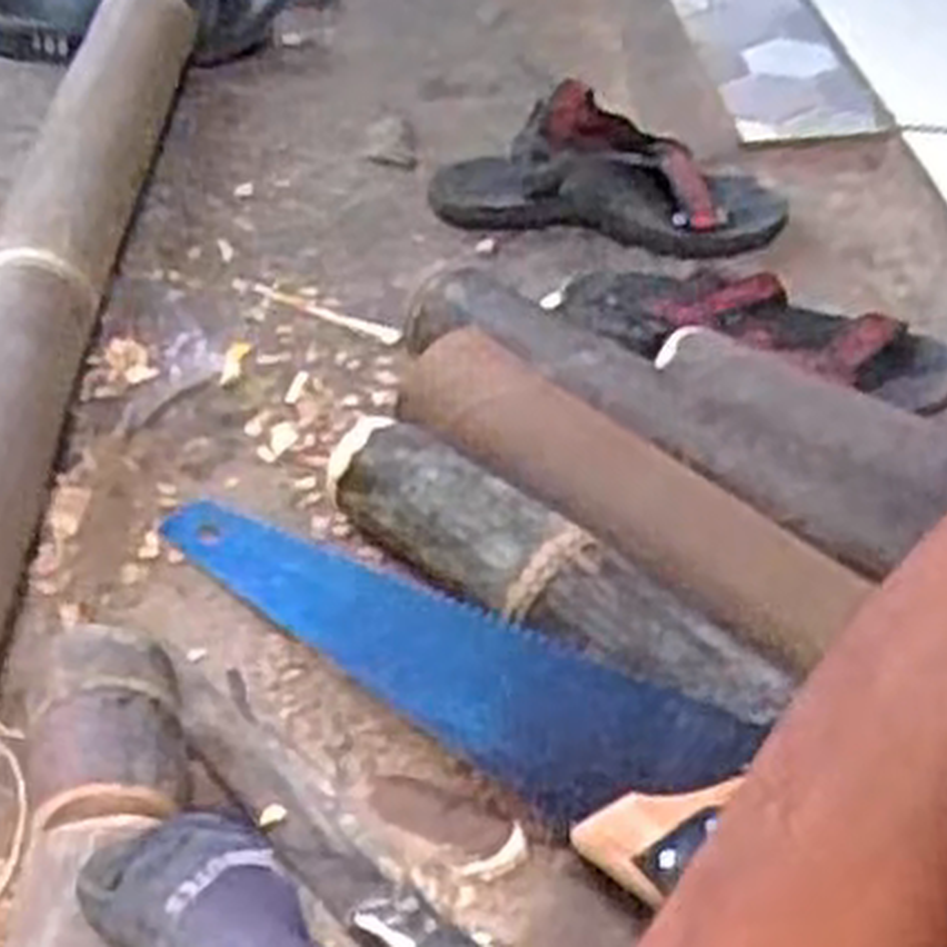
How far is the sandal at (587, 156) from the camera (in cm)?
115.4
